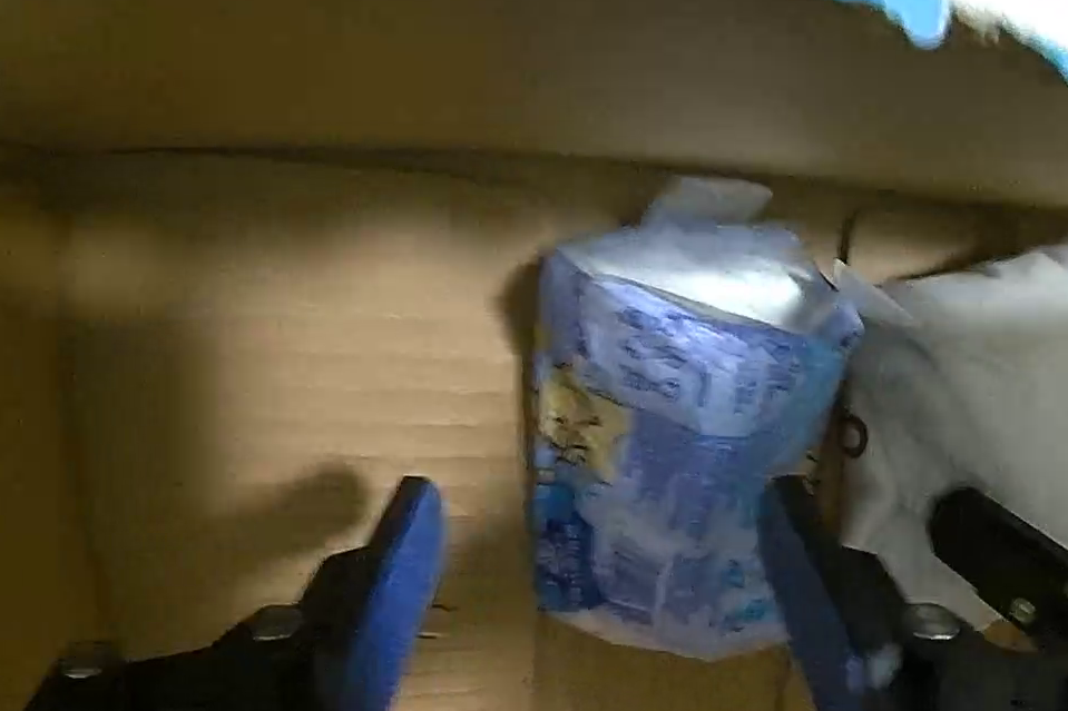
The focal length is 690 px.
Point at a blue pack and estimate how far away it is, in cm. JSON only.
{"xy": [694, 344], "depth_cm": 12.4}
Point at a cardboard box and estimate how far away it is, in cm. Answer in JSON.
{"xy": [106, 264], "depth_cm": 12.8}
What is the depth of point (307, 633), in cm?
7.6
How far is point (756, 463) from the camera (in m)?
0.132
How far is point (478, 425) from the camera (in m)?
0.156
